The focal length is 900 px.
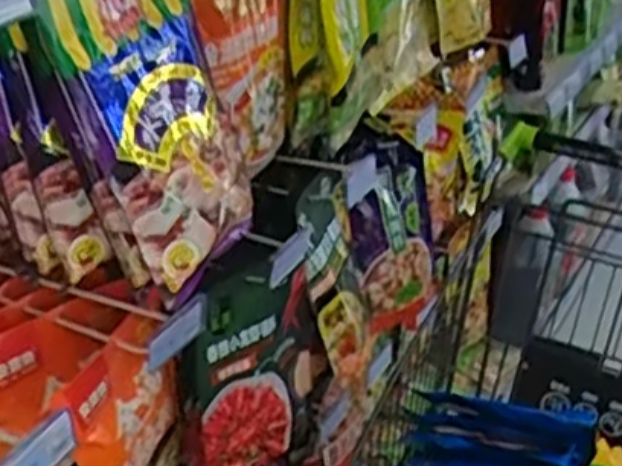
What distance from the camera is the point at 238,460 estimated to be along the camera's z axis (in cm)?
109.5

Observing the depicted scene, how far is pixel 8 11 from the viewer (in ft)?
1.839

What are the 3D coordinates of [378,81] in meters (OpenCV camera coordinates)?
(0.090, -0.199, 1.192)

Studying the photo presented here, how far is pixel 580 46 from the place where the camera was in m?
1.855

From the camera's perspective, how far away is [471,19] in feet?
4.410

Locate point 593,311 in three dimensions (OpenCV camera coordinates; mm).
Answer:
(373, 103, 1165)

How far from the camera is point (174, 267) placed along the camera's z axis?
75.6cm

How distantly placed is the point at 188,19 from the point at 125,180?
17.6 centimetres

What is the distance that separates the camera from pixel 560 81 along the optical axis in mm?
1800

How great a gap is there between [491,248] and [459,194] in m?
0.189

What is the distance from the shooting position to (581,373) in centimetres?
119.1

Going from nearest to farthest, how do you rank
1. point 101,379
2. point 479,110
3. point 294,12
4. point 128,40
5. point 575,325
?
1. point 128,40
2. point 101,379
3. point 294,12
4. point 575,325
5. point 479,110

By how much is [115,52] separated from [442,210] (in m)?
0.955

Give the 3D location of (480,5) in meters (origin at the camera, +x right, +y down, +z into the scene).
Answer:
(0.255, -0.342, 1.358)

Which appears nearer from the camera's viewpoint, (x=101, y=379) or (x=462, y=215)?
(x=101, y=379)

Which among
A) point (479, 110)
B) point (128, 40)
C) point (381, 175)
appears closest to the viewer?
point (128, 40)

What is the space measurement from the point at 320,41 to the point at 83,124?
0.412m

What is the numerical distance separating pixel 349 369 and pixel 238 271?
26.8 centimetres

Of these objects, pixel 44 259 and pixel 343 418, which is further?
pixel 343 418

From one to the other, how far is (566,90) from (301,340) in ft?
3.134

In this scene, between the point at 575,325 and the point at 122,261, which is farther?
the point at 575,325

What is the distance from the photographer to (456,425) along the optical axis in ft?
3.321

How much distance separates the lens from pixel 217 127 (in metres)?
0.816
